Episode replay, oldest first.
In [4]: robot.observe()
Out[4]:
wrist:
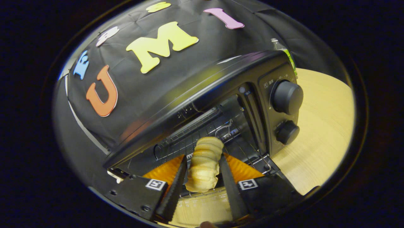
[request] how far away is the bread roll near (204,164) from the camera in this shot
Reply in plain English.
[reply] That's 11.6 cm.
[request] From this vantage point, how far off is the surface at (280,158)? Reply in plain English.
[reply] I'd say 14.2 cm.
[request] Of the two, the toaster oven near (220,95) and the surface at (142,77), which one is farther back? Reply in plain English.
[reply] The surface at (142,77), by depth.
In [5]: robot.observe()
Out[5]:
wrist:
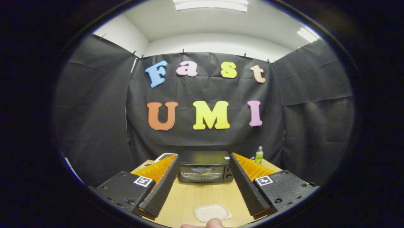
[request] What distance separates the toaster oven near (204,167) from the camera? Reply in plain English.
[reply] The camera is 48.6 cm from the toaster oven near (204,167).
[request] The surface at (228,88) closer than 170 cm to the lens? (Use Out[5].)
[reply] yes
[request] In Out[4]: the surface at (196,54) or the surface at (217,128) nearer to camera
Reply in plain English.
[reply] The surface at (217,128) is the nearer one.
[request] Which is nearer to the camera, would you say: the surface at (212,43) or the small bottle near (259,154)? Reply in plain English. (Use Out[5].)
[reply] It looks like the small bottle near (259,154) is nearer.
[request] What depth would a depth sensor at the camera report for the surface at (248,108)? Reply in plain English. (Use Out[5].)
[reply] I'd say 101.0 cm.
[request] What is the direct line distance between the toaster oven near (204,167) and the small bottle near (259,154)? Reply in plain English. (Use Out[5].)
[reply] ~43.9 cm
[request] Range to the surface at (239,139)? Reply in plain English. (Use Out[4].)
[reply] I'd say 20.4 cm.
